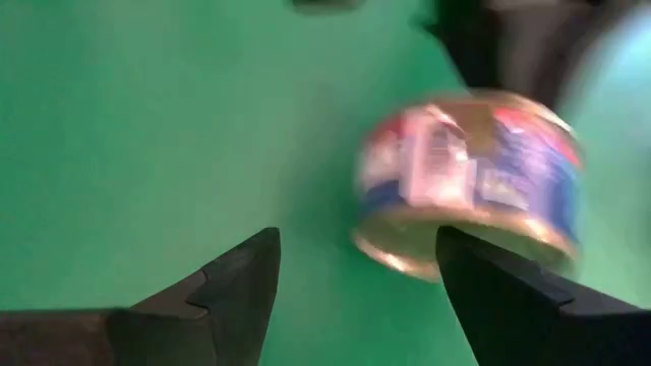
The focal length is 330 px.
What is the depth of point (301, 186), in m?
0.176
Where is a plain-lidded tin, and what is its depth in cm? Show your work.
Location: (471, 164)
Endpoints: (360, 186), (577, 186)
Apparent size = 577 - 360 = 217 px
Real size ≈ 7.2 cm
Depth = focal length × real size / apparent size = 330 × 7.2 / 217 = 10.9 cm
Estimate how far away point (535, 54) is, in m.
0.120
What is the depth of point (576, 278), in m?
0.173
